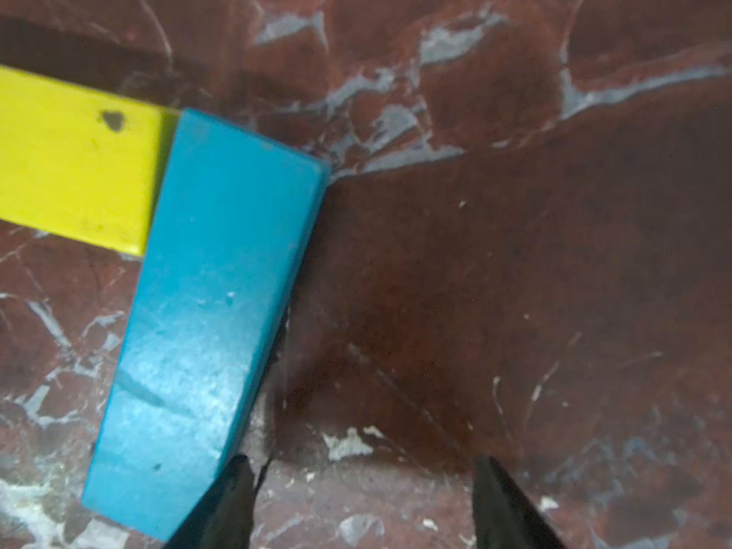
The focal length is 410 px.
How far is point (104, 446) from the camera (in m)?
0.092
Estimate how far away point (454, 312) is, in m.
0.095
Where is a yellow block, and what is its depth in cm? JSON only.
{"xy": [23, 148], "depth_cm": 8.1}
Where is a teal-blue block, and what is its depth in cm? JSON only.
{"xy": [243, 188], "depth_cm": 7.9}
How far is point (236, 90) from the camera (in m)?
0.090
